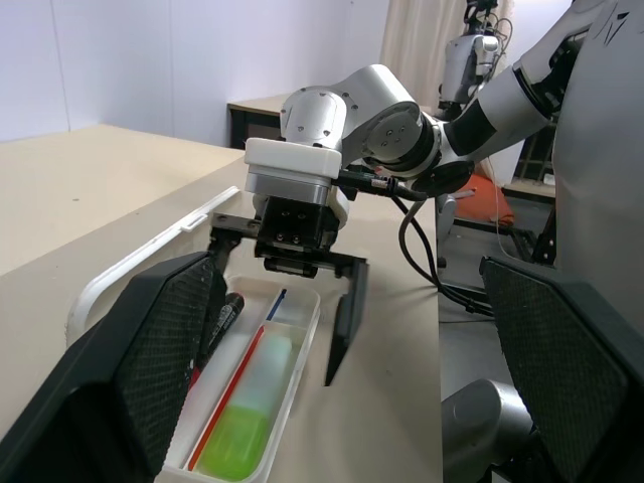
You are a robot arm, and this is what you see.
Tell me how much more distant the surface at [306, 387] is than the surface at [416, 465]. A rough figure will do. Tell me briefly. Around 5 cm deeper.
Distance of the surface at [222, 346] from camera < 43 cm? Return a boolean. True
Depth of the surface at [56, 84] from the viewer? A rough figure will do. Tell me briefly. 80 cm or so.
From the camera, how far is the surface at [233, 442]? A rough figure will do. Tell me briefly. Looks like 23 cm.
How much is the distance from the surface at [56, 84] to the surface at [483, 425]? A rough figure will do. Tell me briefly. That's roughly 96 cm.
